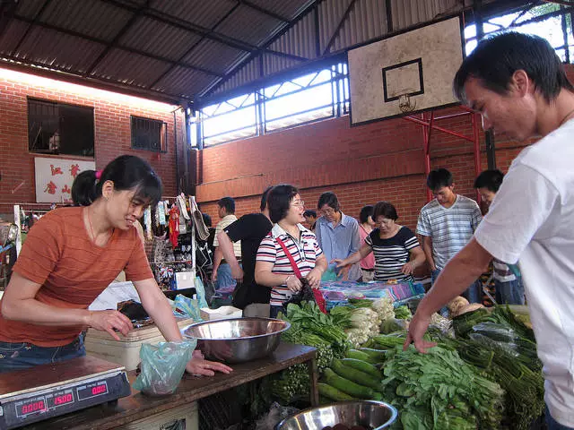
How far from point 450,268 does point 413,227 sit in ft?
21.8

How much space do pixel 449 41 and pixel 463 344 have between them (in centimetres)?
436

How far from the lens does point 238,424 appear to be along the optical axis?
224 cm

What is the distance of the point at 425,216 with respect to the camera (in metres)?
4.45

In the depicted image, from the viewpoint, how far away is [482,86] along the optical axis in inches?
44.6

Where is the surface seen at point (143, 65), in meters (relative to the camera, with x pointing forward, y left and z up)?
(9.56, 3.03, 3.16)

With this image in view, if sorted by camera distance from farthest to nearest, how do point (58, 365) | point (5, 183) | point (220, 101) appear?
1. point (220, 101)
2. point (5, 183)
3. point (58, 365)

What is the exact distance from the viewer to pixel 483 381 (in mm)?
1892

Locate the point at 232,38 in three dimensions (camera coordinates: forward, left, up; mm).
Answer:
(9531, 1146, 3742)

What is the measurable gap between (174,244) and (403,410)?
20.0 ft

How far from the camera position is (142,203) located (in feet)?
5.65

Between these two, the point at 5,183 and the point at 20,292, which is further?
the point at 5,183

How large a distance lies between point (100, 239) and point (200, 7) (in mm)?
7853

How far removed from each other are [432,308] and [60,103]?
9798mm

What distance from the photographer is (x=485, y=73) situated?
1.12 meters

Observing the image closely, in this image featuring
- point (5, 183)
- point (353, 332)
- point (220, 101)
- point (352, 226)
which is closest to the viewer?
point (353, 332)

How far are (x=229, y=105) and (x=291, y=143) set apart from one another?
2.41 meters

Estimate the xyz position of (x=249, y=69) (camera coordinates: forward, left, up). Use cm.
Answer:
(1023, 84, 330)

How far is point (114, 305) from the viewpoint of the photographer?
15.4 feet

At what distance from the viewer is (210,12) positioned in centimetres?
866

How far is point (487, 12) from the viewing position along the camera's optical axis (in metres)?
7.25

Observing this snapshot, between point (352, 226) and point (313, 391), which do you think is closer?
point (313, 391)

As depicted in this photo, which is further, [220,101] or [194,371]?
[220,101]
